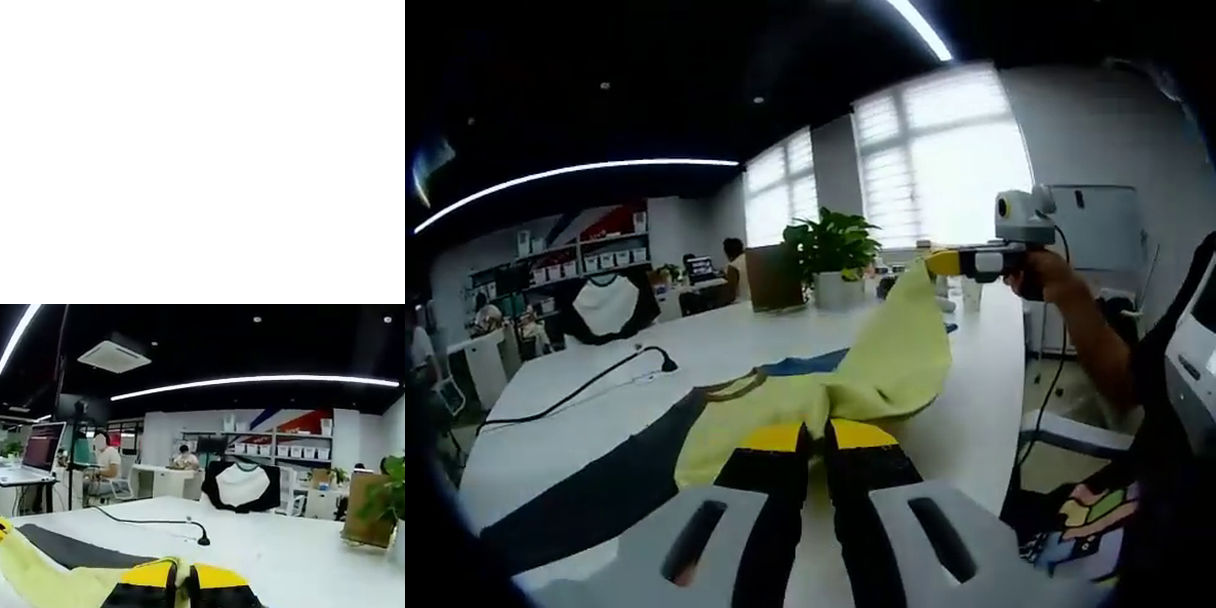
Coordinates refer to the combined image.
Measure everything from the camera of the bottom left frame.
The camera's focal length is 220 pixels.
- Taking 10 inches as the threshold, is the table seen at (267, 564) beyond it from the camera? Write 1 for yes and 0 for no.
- 1
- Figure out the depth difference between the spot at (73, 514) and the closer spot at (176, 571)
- The depth gap between the spot at (176, 571) and the farther spot at (73, 514) is 23.4 inches.
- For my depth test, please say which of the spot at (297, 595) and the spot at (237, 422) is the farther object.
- Seen from the camera, of the spot at (297, 595) and the spot at (237, 422) the further one is the spot at (237, 422).
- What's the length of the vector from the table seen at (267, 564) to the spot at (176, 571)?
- The 3D distance between the table seen at (267, 564) and the spot at (176, 571) comes to 18.4 inches.
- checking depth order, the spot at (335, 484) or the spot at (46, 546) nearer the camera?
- In the comparison between the spot at (335, 484) and the spot at (46, 546), the closer to the camera is the spot at (46, 546).
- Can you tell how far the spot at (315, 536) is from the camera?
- The estimated depth of the spot at (315, 536) from the camera is 27.6 inches.
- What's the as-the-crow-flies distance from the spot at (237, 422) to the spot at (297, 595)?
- The real-world distance between the spot at (237, 422) and the spot at (297, 595) is approximately 215.1 inches.
